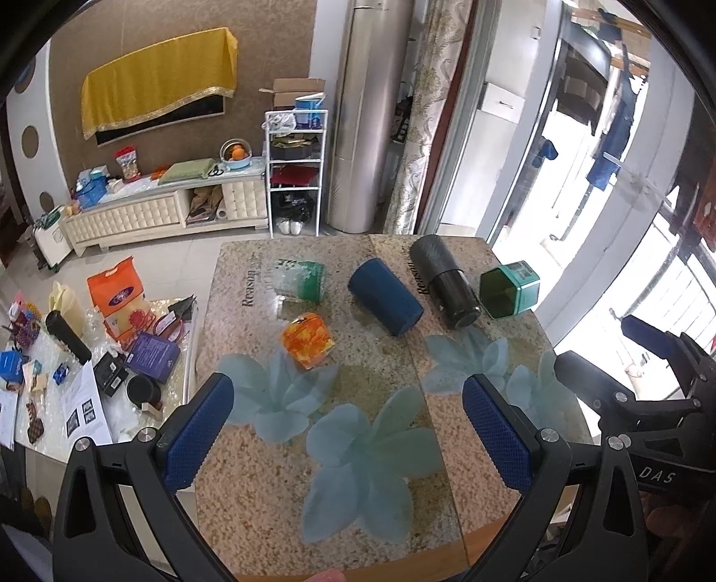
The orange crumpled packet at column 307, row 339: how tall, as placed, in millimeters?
Approximately 70 mm.
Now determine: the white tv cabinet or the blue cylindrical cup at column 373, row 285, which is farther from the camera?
The white tv cabinet.
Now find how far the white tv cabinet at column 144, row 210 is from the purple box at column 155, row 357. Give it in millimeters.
Approximately 1476 mm.
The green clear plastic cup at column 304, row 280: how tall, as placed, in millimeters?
Approximately 66 mm.
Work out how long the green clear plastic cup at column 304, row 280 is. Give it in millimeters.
Approximately 89 mm.
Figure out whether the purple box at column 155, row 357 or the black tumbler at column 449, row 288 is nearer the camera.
The black tumbler.
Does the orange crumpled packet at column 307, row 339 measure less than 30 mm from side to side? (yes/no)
No.
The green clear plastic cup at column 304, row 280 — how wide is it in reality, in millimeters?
Approximately 63 mm.
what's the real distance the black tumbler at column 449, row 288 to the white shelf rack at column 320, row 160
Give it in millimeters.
Approximately 1366 mm.
